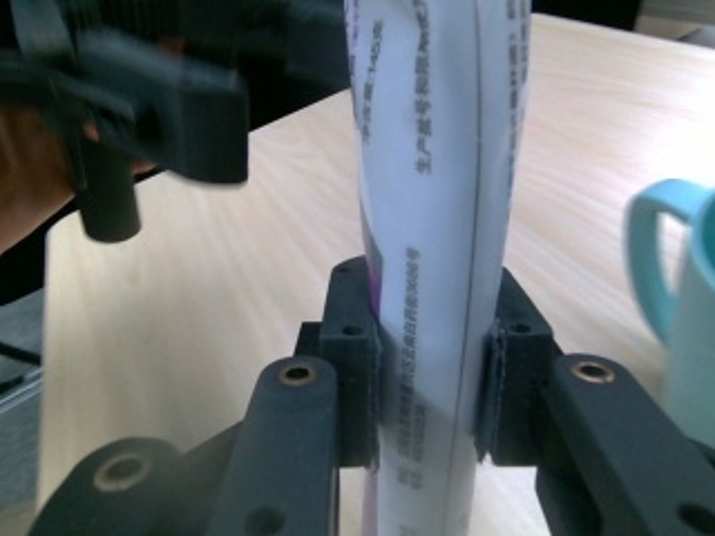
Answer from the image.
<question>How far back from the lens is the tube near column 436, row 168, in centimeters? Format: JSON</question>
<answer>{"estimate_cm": 6.1}</answer>
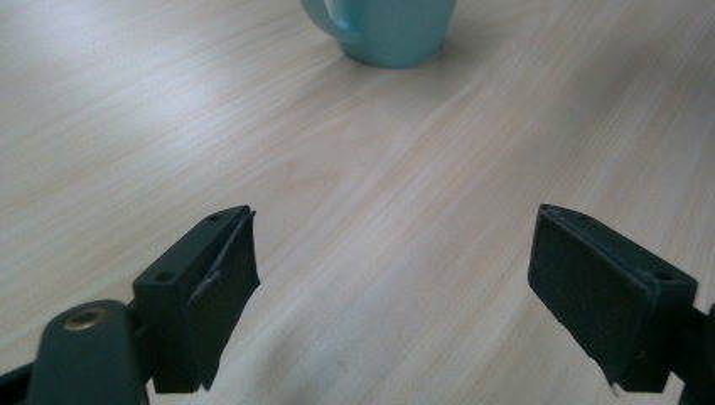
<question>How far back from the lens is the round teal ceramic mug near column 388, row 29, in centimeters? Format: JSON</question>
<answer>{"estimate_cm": 20.6}</answer>
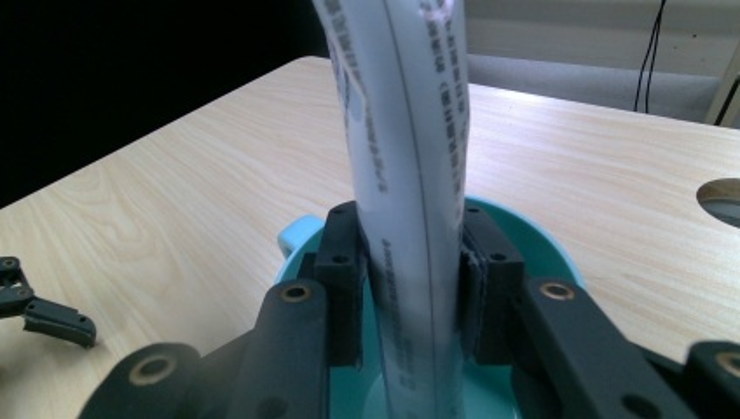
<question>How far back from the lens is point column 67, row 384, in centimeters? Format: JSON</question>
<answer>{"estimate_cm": 22.4}</answer>
